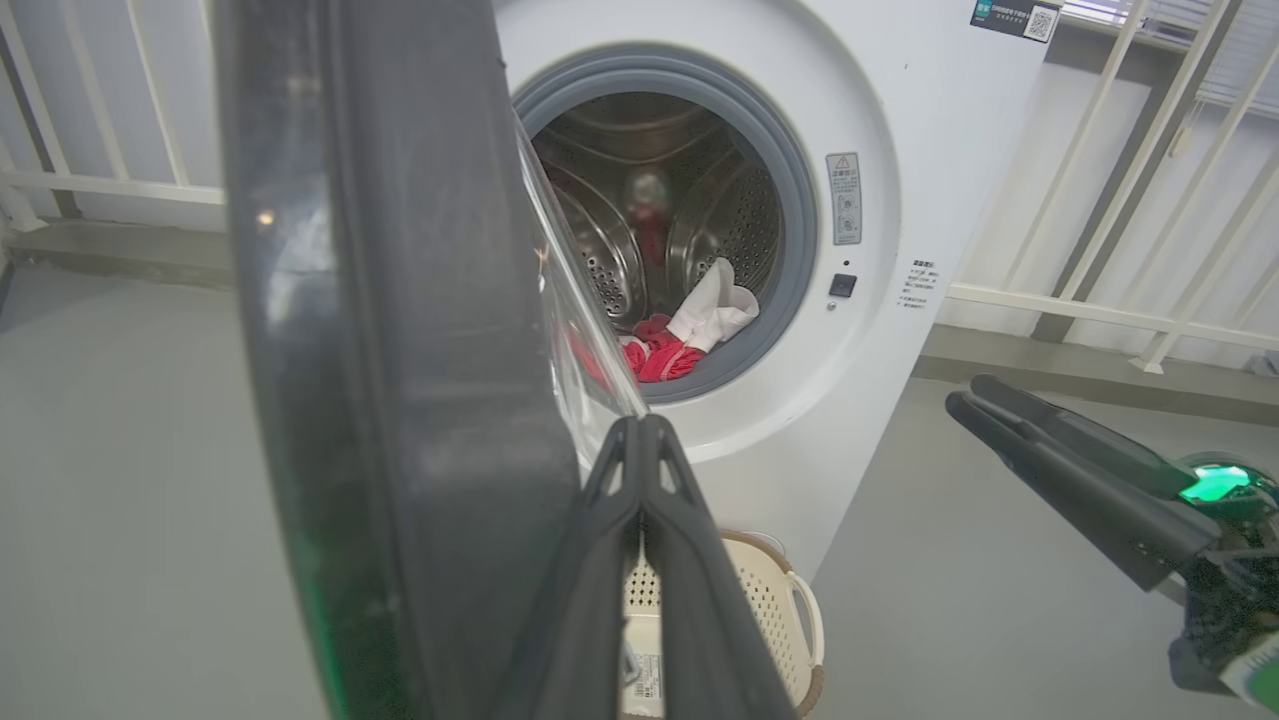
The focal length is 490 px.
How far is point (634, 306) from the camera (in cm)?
87.5
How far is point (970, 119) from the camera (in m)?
0.382
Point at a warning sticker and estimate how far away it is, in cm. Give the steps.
Position in the image: (841, 163)
Edge pixels: (841, 153), (850, 243)
Size in the image = sqrt((850 - 841)^2 + (243 - 153)^2) = 90 px
Actual size ≈ 8.0 cm
Distance = focal length * actual size / size in the image = 490 * 8.0 / 90 = 43.6 cm
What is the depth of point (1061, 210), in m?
1.333
